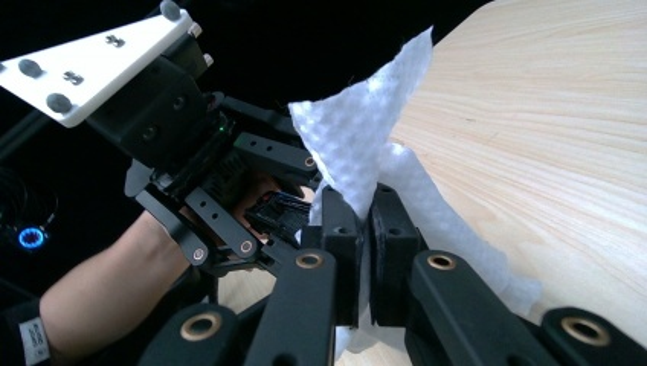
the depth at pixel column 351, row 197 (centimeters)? Approx. 9.1 centimeters
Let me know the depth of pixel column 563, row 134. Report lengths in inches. Approx. 10.2 inches
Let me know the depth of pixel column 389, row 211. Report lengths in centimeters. Approx. 8.6 centimeters
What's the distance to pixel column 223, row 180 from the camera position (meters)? Approx. 0.175 meters
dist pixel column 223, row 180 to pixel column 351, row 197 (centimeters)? Approx. 10.3 centimeters
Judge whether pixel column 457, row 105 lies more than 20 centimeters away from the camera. Yes
